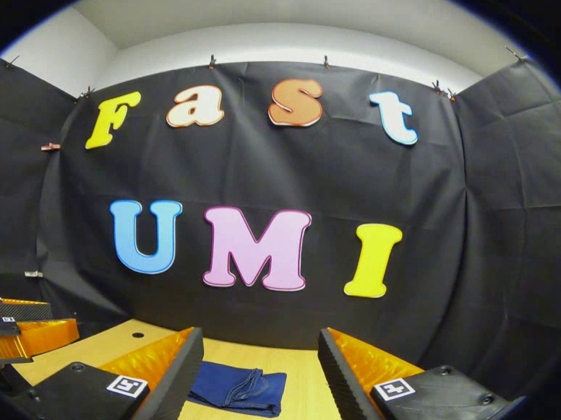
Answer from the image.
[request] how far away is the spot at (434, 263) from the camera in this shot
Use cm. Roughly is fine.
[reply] 77
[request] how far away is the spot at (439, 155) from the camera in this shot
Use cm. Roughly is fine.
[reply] 82
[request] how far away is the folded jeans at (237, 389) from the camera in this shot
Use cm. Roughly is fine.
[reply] 44
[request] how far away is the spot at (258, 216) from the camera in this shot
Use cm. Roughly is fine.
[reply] 78
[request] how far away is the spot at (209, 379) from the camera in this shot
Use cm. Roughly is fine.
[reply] 49
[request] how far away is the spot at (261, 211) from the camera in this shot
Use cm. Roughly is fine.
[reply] 78
